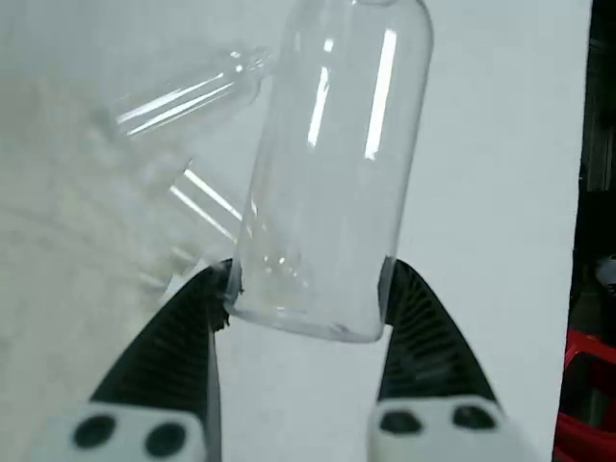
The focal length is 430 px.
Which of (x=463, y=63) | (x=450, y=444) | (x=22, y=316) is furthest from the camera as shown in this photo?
(x=463, y=63)

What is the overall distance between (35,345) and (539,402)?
0.402 meters

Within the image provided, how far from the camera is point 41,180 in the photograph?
0.269 metres

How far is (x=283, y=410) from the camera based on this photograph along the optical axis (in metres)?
0.326

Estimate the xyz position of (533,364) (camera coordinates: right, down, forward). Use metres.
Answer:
(0.194, 0.119, 0.390)

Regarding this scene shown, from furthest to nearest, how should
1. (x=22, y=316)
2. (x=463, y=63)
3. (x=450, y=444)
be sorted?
(x=463, y=63), (x=22, y=316), (x=450, y=444)

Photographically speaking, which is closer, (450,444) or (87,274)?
(450,444)

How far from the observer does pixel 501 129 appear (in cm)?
39.1

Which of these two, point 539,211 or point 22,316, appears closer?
point 22,316

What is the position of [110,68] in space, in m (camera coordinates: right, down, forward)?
(-0.135, -0.107, 0.285)

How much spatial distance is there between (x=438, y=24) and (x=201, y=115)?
0.739ft

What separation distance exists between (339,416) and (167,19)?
316mm

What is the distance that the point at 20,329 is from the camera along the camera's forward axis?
271mm

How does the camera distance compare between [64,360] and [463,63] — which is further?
[463,63]

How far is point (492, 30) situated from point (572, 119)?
0.117 meters

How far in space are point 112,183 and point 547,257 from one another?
14.54 inches

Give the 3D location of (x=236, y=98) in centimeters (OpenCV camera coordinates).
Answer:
(-5.8, -9.5, 31.2)

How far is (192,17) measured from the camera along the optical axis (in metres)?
0.305

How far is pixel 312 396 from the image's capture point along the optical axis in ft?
1.085

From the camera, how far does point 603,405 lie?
125.4 cm

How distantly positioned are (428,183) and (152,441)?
0.326m

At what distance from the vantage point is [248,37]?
12.52 inches

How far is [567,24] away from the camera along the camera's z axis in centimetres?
43.1
